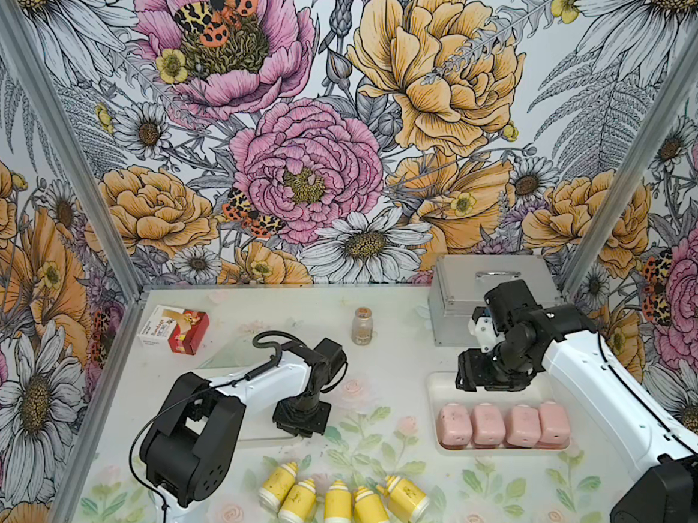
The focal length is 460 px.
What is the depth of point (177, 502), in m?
0.538
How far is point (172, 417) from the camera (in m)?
0.539
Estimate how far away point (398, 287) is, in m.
1.294
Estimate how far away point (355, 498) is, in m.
0.812
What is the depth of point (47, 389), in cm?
90.2
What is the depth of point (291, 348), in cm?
72.4
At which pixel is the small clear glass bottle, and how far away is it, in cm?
(362, 319), 105.5 cm
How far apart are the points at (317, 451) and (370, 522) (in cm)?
20.4
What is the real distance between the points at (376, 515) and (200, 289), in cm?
79.0
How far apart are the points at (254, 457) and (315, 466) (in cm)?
12.5
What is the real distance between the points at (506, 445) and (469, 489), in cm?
11.8
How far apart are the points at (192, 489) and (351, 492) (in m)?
0.375
